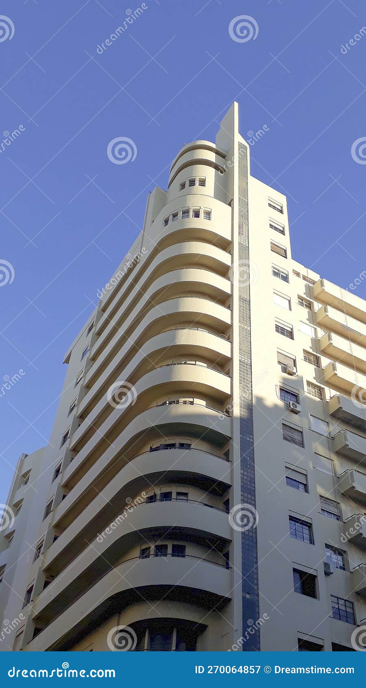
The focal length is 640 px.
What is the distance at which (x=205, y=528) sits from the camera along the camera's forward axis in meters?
24.7

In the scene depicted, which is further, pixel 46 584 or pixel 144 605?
pixel 46 584

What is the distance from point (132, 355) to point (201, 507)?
12853 millimetres

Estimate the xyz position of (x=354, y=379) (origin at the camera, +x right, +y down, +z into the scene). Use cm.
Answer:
(982, 203, 3672)

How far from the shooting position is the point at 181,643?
23.5 metres

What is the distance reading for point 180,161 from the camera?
4184 centimetres

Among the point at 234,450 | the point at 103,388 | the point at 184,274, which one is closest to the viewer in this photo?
the point at 234,450

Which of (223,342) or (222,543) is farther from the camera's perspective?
(223,342)

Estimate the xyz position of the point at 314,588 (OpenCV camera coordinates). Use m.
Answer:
(5.41, 9.99, 26.33)

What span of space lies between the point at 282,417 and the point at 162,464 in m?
7.52

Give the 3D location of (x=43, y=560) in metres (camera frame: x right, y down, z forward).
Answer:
(-7.70, 11.98, 35.53)

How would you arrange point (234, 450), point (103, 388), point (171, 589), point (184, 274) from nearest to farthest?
point (171, 589)
point (234, 450)
point (184, 274)
point (103, 388)

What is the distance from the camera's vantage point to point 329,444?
33062 millimetres

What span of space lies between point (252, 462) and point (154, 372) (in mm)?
6125

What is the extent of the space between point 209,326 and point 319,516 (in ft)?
34.6

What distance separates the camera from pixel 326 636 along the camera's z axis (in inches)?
986

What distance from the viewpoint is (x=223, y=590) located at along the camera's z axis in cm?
2359

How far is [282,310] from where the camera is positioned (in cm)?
3622

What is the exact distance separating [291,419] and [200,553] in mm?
9177

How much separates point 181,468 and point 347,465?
11117mm

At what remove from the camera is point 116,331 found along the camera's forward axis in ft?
140

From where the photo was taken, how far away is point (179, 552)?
2508cm

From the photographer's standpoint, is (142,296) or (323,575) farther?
(142,296)
